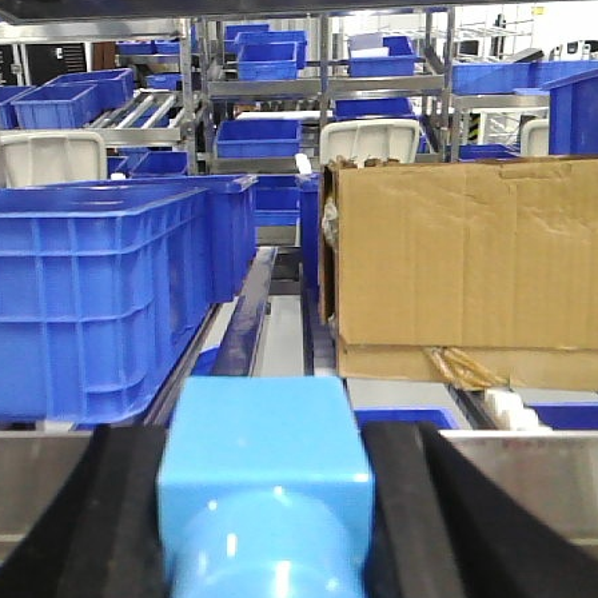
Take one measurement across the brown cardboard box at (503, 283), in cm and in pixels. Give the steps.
True span ≈ 18.0 cm
Edges: (503, 163), (503, 382)
Apparent span = 382 - 163 = 219 px
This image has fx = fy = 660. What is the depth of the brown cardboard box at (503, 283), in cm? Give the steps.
Distance = focal length · true span / apparent span = 660 · 18.0 / 219 = 54.2 cm
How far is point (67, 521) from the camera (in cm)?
8.8
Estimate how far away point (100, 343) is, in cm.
47.6
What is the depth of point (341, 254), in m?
0.558
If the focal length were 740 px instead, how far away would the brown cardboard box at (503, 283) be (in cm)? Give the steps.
Distance = focal length · true span / apparent span = 740 · 18.0 / 219 = 60.8 cm
